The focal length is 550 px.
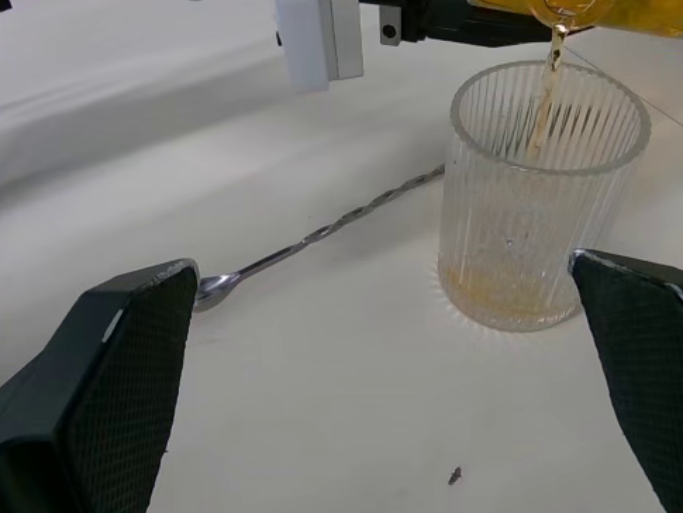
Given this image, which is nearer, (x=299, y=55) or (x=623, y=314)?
(x=623, y=314)

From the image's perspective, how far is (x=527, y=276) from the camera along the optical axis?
0.697 ft

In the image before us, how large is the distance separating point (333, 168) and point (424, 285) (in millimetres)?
93

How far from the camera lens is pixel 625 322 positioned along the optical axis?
0.09 metres

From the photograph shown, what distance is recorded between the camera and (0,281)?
27.8 centimetres

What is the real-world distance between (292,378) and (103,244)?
0.13 meters

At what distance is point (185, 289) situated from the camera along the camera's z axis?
0.09m

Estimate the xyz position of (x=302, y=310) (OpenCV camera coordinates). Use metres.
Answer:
(-0.018, 0.025, 0.256)

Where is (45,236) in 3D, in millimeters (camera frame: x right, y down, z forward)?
(-160, -11, 296)

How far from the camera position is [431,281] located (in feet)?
0.86

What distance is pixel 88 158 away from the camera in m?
0.34

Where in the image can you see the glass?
(545, 203)

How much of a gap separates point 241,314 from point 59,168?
168 millimetres

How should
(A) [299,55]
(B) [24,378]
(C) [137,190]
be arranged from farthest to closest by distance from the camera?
(C) [137,190] → (A) [299,55] → (B) [24,378]

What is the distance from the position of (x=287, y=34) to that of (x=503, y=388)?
0.16 metres

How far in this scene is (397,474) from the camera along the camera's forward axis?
8.21 inches

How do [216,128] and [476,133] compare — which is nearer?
[476,133]

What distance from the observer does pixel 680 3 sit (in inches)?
7.23
